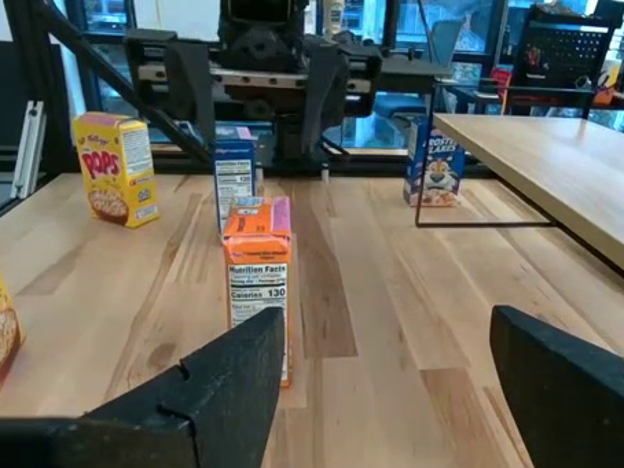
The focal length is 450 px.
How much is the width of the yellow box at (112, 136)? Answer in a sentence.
The width across the yellow box at (112, 136) works out to 8.4 centimeters.
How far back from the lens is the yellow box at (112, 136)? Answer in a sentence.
The distance from the camera to the yellow box at (112, 136) is 48.9 centimeters.
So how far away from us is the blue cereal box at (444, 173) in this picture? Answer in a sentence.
The estimated depth of the blue cereal box at (444, 173) from the camera is 63.5 centimeters.
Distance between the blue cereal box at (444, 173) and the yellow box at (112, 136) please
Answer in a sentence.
In the real scene, the blue cereal box at (444, 173) and the yellow box at (112, 136) are separated by 42.5 centimeters, point to point.
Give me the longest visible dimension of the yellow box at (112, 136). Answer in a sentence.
The longest visible dimension of the yellow box at (112, 136) is 12.9 centimeters.
